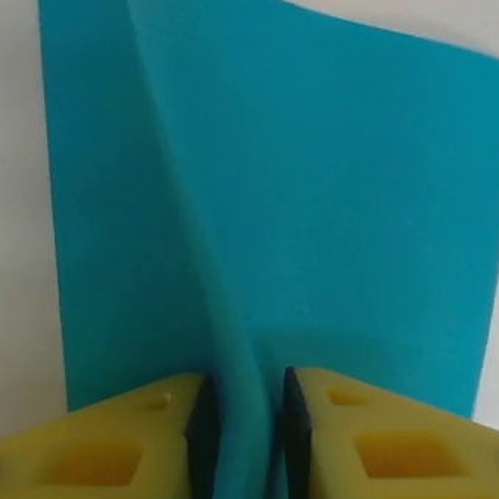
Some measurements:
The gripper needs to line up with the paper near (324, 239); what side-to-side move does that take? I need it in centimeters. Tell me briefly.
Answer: 1.3 cm right to line up with the paper near (324, 239).
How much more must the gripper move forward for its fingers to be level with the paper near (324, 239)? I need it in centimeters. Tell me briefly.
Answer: The paper near (324, 239): 1.6 cm.
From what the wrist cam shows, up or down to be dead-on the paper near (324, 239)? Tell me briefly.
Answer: Needs to go up.
